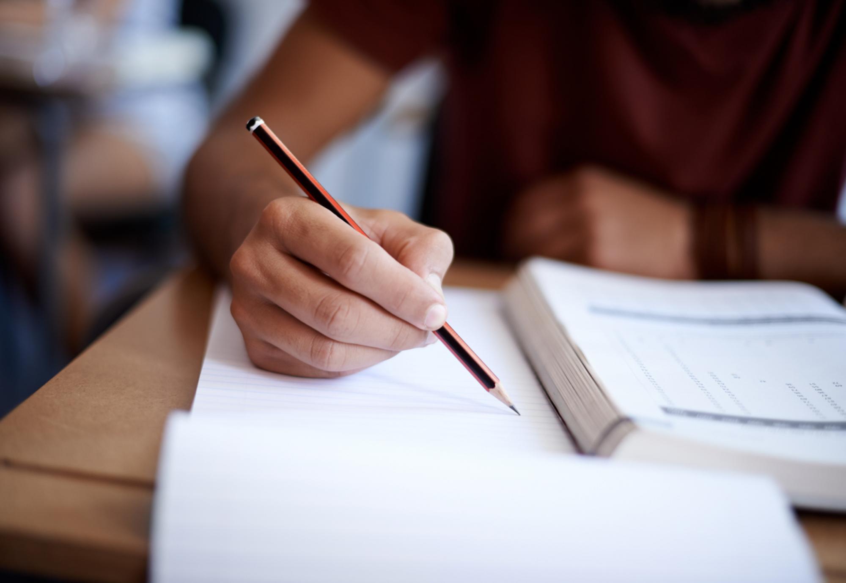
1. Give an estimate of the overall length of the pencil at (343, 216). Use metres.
0.168 metres.
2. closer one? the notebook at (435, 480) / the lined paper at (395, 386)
The notebook.
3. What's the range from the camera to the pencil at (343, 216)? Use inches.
14.3 inches.
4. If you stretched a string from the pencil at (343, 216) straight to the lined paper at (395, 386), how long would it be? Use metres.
0.077 metres.
